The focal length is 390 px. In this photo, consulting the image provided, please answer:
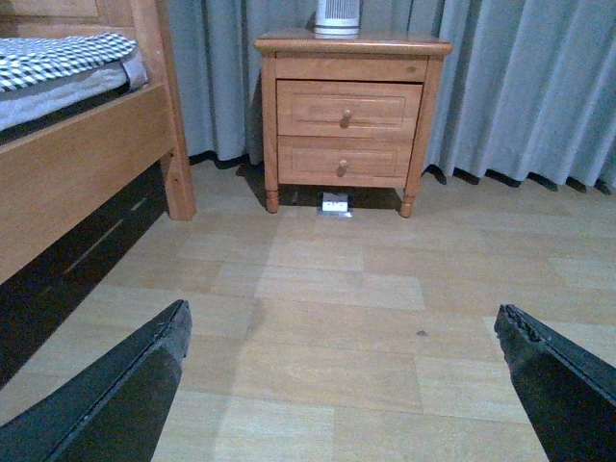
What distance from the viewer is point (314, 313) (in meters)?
0.84

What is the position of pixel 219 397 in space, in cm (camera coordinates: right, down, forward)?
(-14.9, 27.3, 65.0)

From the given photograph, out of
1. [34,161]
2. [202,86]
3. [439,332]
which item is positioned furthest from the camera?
[202,86]

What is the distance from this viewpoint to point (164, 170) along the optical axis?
1042mm

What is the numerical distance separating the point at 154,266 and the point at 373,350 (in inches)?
22.78

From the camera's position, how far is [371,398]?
2.145ft

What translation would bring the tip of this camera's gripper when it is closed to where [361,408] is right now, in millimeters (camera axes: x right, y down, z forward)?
(81, 265, 536)

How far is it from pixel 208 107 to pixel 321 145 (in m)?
0.48

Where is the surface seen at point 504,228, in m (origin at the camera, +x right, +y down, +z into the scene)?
(0.590, -0.024, 1.144)

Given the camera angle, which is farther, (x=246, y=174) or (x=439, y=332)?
(x=246, y=174)

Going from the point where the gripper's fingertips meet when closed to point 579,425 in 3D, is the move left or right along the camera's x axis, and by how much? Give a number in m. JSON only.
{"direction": "right", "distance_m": 0.044}

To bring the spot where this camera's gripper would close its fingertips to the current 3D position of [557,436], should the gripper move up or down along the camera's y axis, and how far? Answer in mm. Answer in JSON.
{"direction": "down", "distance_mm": 21}

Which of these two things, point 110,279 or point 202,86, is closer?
point 110,279

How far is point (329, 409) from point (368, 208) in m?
0.73

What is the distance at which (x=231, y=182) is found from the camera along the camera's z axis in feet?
4.55

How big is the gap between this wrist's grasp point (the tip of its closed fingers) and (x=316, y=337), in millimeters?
698

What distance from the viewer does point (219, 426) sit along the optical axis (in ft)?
1.99

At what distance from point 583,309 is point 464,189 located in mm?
618

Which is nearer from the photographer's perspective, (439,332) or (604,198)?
(439,332)

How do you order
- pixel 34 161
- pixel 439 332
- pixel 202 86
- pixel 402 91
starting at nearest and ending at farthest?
pixel 34 161, pixel 439 332, pixel 402 91, pixel 202 86

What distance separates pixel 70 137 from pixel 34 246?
7.60 inches

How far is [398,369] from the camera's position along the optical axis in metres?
0.71

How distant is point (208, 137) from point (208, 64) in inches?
9.80

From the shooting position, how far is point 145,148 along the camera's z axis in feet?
2.77

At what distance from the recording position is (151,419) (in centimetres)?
8.2

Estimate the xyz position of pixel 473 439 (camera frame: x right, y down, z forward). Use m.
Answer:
(0.258, 0.317, 0.595)

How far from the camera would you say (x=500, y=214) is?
3.997ft
